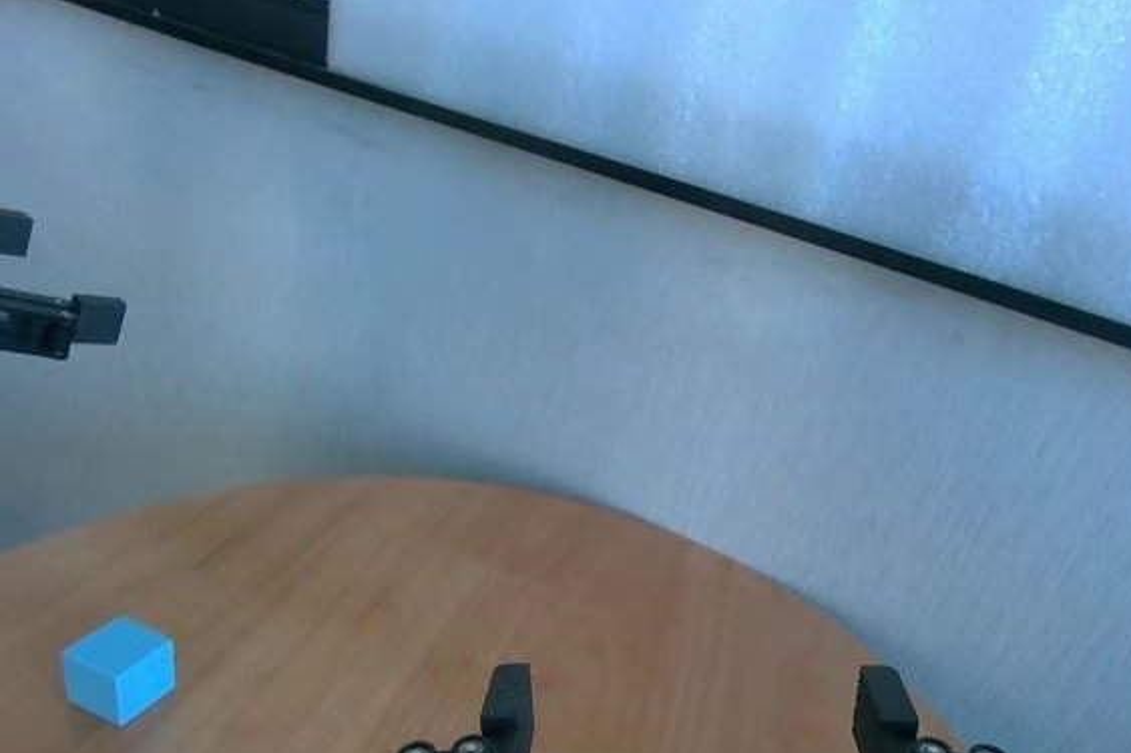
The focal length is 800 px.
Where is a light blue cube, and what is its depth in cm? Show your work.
Position in the image: (117, 669)
Edges: (70, 702), (169, 640)
Size in the image = √((169 - 70)² + (702 - 640)²) = 117 px
True size ≈ 4.9 cm
Depth = focal length · true size / size in the image = 800 · 4.9 / 117 = 33.5 cm
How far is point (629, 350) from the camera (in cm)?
57.5
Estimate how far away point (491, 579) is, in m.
0.51
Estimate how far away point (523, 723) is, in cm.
15.7
